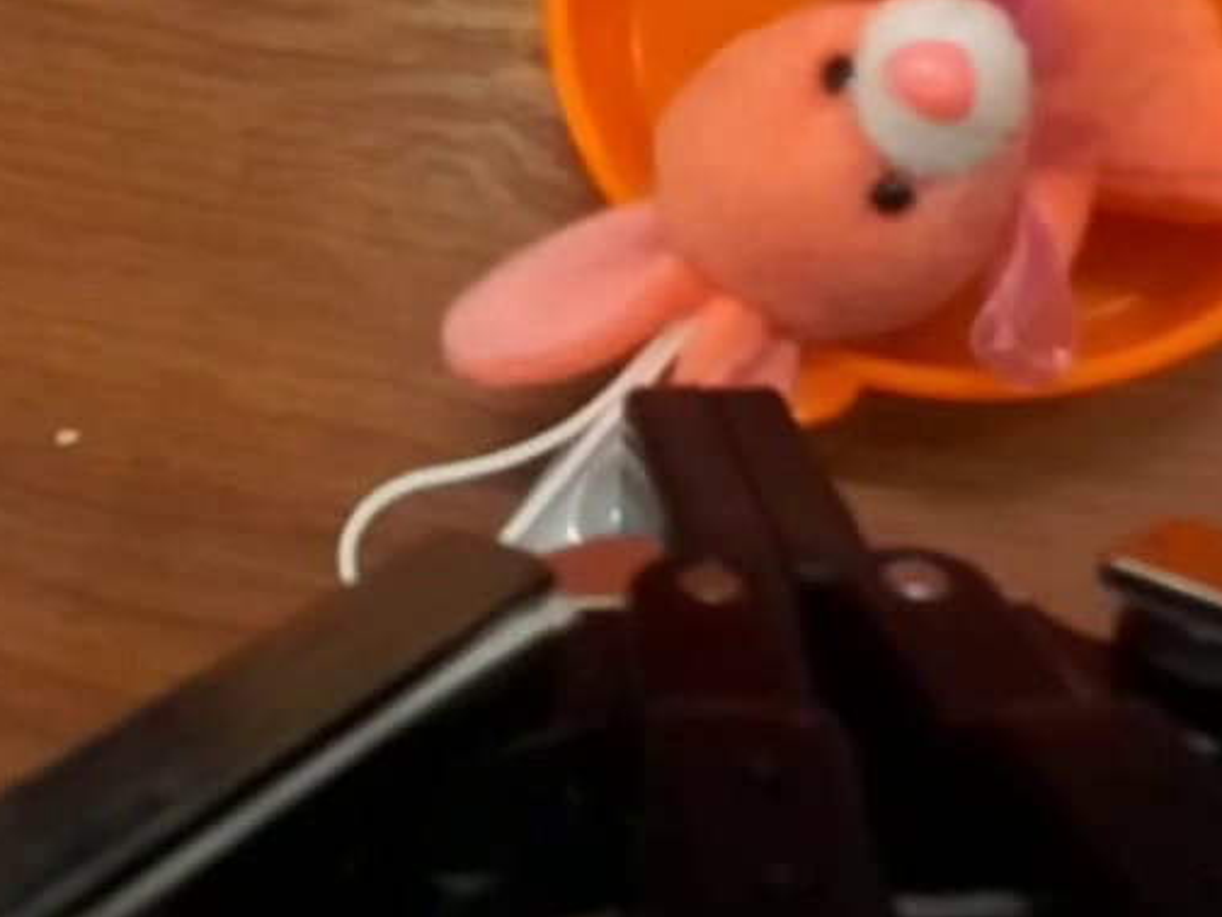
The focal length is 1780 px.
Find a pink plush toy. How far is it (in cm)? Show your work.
Location: (1021, 86)
Edge pixels: (756, 29), (1047, 380)
Apparent size = √((1047 − 756)² + (380 − 29)²) = 456 px
Real size ≈ 4.5 cm
Distance from the camera = focal length × real size / apparent size = 1780 × 4.5 / 456 = 17.6 cm
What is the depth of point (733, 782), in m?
0.097
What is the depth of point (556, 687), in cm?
12.1
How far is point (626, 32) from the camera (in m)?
0.218
